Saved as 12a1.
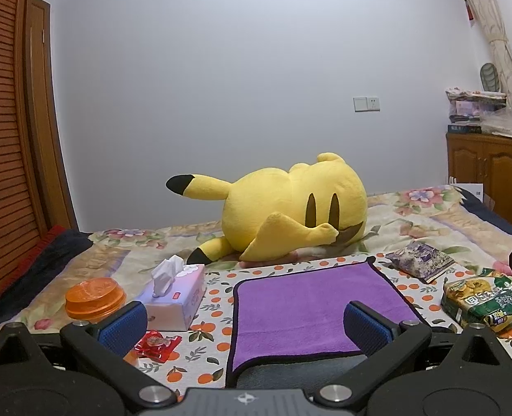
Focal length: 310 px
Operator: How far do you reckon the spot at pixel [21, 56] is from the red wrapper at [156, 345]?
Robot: 101.4 cm
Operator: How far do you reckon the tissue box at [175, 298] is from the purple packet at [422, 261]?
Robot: 47.1 cm
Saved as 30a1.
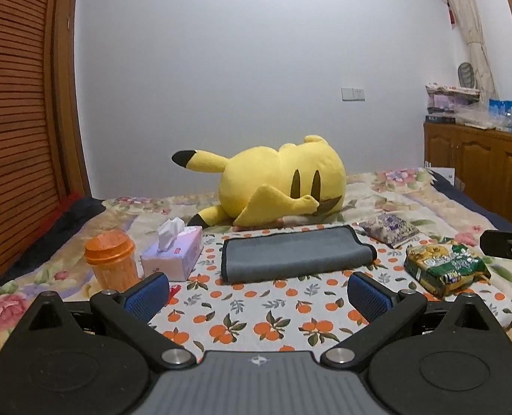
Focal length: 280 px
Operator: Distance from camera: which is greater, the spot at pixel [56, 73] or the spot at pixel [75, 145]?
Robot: the spot at pixel [75, 145]
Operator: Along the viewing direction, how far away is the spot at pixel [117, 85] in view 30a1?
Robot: 167.0 cm
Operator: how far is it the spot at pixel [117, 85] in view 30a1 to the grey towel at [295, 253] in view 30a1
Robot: 181.4 cm
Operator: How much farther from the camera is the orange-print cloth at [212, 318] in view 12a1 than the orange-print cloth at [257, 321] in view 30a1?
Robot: 10.7 cm
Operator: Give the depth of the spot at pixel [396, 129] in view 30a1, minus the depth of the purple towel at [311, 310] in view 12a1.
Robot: 132.9 cm
